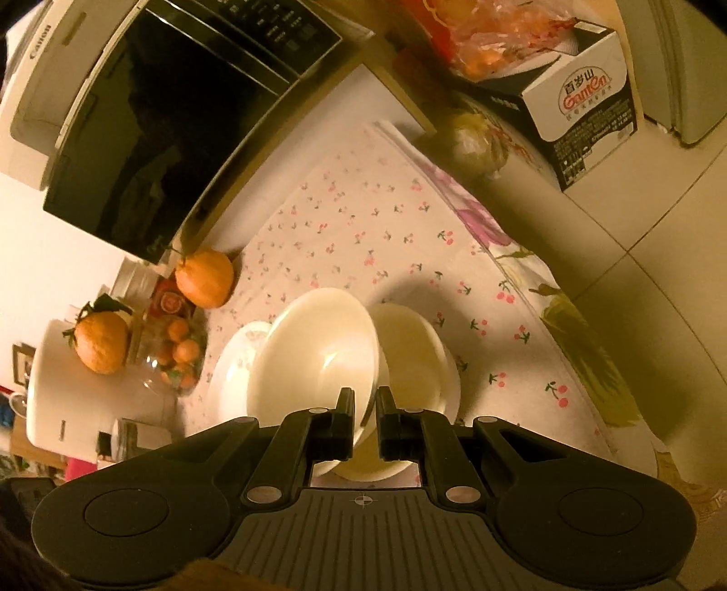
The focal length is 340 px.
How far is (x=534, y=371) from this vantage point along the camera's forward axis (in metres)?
0.188

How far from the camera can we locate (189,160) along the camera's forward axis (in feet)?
1.204

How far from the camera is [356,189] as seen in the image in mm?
377

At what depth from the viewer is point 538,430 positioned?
17.3cm

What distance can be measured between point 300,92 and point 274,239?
22.0cm

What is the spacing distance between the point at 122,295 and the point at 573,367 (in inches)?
23.28

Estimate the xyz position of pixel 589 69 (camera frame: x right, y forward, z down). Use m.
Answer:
(0.332, 0.319, -0.363)

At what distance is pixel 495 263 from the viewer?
22.8 cm

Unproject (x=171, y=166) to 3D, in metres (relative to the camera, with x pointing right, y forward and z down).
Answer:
(-0.253, 0.362, -0.194)

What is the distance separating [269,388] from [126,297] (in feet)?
1.402

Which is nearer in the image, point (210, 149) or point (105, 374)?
point (210, 149)

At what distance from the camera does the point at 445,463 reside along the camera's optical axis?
0.067 meters

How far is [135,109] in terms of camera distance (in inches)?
11.20

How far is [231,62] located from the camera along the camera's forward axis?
0.287 meters

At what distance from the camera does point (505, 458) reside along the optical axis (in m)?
0.067

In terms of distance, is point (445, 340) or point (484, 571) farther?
point (445, 340)

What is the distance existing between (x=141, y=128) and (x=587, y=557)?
1.615 feet

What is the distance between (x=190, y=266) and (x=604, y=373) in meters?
0.504

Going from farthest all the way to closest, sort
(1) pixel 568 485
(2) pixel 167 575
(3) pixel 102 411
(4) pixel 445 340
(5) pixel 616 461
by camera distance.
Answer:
(3) pixel 102 411
(4) pixel 445 340
(5) pixel 616 461
(1) pixel 568 485
(2) pixel 167 575

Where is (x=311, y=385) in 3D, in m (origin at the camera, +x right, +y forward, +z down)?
(-0.032, 0.205, 0.043)

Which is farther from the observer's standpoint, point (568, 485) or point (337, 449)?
point (337, 449)

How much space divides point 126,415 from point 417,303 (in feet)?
1.604

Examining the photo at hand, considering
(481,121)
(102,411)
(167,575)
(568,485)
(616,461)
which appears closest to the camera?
(167,575)
